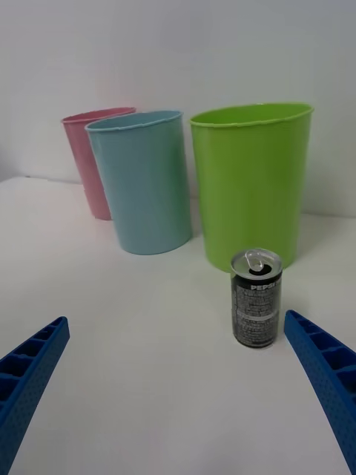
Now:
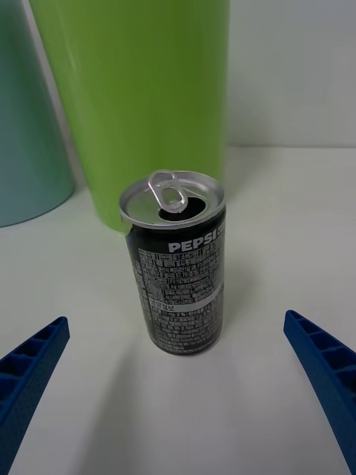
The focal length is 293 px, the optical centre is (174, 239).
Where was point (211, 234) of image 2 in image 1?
[272, 284]
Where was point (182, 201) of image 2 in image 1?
[260, 265]
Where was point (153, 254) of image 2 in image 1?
[243, 289]
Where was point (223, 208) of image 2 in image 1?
[280, 272]
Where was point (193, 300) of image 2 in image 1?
[259, 315]
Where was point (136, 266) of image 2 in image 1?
[234, 293]
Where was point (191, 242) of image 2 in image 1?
[262, 286]
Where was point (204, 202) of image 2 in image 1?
[271, 268]
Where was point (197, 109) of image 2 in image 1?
[279, 205]
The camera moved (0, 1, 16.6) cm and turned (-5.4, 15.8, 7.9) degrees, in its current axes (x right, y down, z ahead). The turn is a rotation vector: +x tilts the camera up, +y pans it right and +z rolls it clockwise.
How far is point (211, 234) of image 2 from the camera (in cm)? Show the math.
Same point in image 1: (272, 284)
Lens distortion: small
Without the rotation = (272, 284) rotated by (5.4, -15.8, -7.9) degrees = (191, 247)
Shift in x = 191 - 211 = -20 px
Pixels from centre = 191 - 174 = 17 px
Depth = (focal length * move right - pixels from centre * move ahead) / shift = (293 * 0 - 17 * 16.6) / (-20) = (0 - 282.2) / (-20) = -282.2 / (-20) = 14.1 cm
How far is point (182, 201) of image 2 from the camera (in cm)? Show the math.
Same point in image 1: (260, 265)
Lens distortion: small
Without the rotation = (260, 265) rotated by (5.4, -15.8, -7.9) degrees = (178, 231)
Shift in y = 231 - 201 = 30 px
Pixels from centre = 231 - 239 = -8 px
Depth = (focal length * move down - pixels from centre * move ahead) / shift = (293 * 1 - (-8) * 16.6) / 30 = (293 - (-132.8)) / 30 = 425.8 / 30 = 14.2 cm
